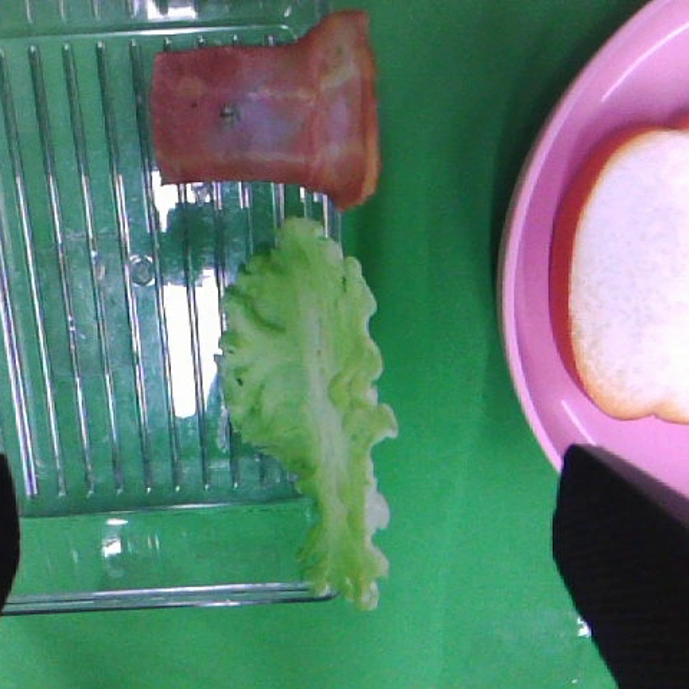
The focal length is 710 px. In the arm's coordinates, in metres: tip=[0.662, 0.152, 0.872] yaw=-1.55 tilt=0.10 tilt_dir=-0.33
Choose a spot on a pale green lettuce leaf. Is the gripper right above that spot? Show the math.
Pale green lettuce leaf: pixel (310, 389)
Going straight down, the gripper lands at: (266, 305)
Offset right in the image ≈ 0.015 m
Offset up in the image ≈ -0.028 m
Image right, in the arm's axes = (cos(yaw), sin(yaw)) = (cos(-1.55), sin(-1.55)) = (0.021, -1.000)
Image up, in the arm's axes = (-sin(yaw), cos(yaw)) = (1.000, 0.021)
Move = offset right * image right + offset up * image up = 0.015 * (0.021, -1.000) + (-0.028) * (1.000, 0.021) = (-0.028, -0.016) m
Goal = tip + move = (0.662, 0.152) + (-0.028, -0.016) = (0.634, 0.136) m
Distance to move = sqrt((-0.028)^2 + (-0.016)^2) = 0.032 m
Lined up (within 0.02 m)? 0.032 >= 0.02, so no
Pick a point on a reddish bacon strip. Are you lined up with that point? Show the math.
Reddish bacon strip: pixel (261, 116)
Going straight down, the gripper lands at: (266, 305)
Offset right in the image ≈ -0.002 m
Offset up in the image ≈ 0.063 m
Image right, in the arm's axes = (cos(yaw), sin(yaw)) = (cos(-1.55), sin(-1.55)) = (0.021, -1.000)
Image up, in the arm's axes = (-sin(yaw), cos(yaw)) = (1.000, 0.021)
Move = offset right * image right + offset up * image up = -0.002 * (0.021, -1.000) + 0.063 * (1.000, 0.021) = (0.063, 0.003) m
Goal = tip + move = (0.662, 0.152) + (0.063, 0.003) = (0.725, 0.155) m
Distance to move = sqrt(0.063^2 + 0.003^2) = 0.063 m
Lined up (within 0.02 m)? 0.063 >= 0.02, so no
